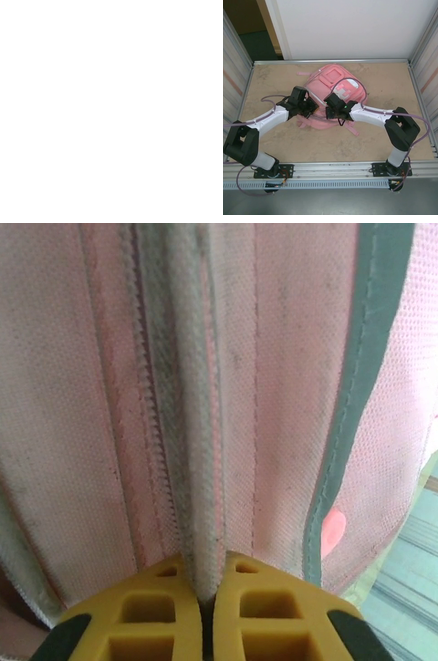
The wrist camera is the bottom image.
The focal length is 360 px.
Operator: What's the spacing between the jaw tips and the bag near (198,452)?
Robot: 4 centimetres
